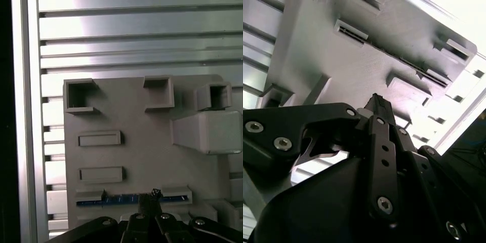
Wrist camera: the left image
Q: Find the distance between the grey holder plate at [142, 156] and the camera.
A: 26cm
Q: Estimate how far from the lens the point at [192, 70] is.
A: 27cm
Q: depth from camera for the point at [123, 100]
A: 27cm
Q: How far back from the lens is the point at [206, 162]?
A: 26cm
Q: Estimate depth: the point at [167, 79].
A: 23cm
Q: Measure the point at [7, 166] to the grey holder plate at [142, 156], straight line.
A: 104cm
